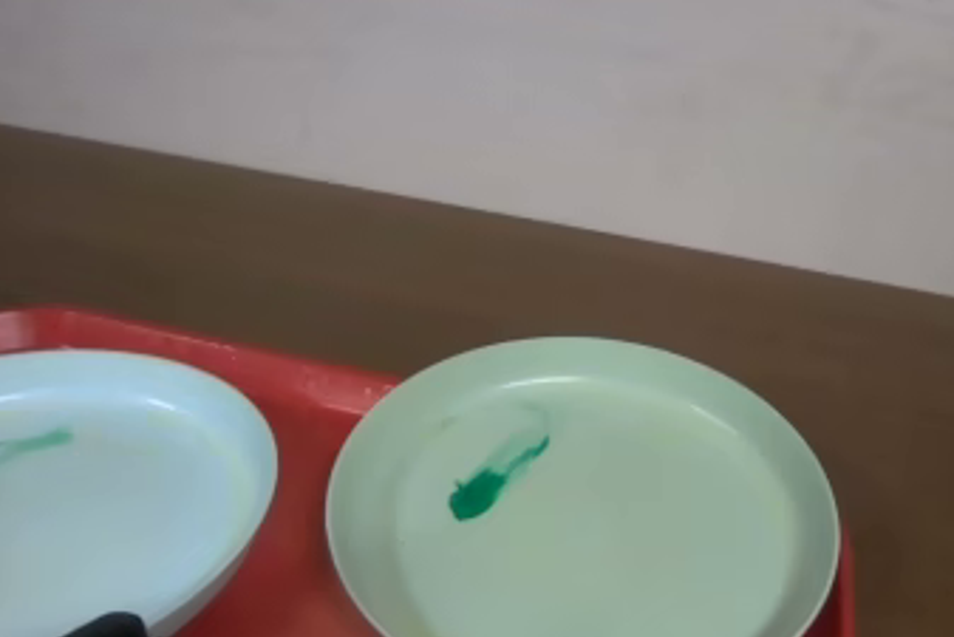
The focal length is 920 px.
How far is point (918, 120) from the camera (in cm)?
56.8
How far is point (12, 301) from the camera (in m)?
0.481
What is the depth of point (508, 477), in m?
0.370
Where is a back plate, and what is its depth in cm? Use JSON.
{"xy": [584, 516], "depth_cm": 35.7}
